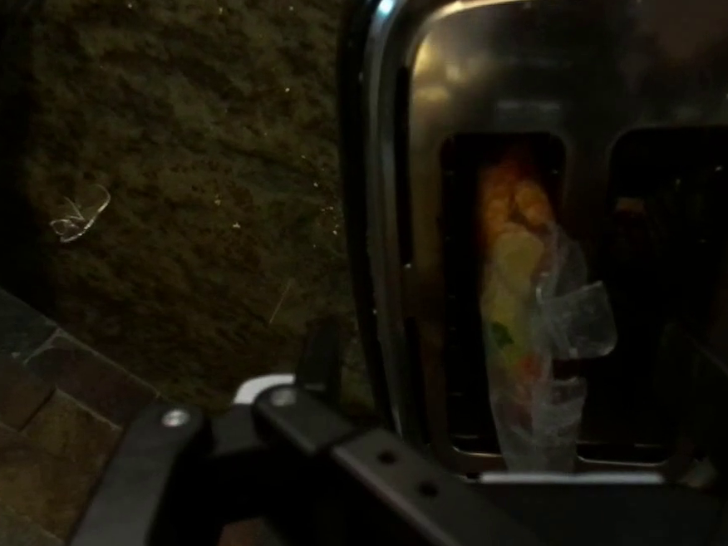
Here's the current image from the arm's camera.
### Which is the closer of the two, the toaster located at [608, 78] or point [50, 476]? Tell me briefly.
The toaster located at [608, 78] is nearer.

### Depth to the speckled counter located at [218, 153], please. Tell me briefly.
Around 15.7 inches.

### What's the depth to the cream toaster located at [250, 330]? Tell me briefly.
There isn't a cream toaster in this view.

